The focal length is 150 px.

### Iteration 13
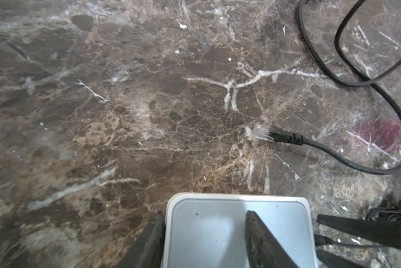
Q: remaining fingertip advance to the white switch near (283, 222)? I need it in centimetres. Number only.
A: 0.5
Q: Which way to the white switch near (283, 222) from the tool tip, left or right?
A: right

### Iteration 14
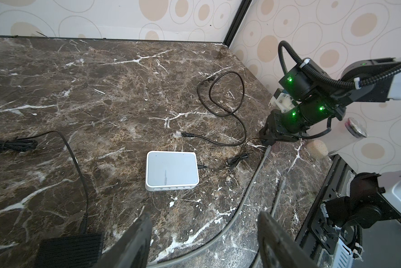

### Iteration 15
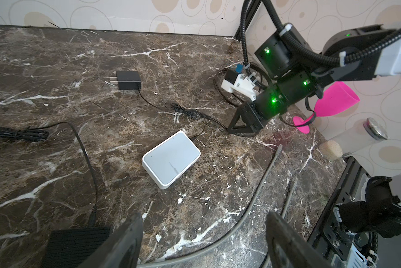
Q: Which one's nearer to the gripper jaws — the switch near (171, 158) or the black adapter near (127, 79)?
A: switch
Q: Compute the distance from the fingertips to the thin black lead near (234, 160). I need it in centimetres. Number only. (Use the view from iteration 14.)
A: 31.9
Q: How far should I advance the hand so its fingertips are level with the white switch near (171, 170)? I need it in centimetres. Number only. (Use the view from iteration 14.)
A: 18.2
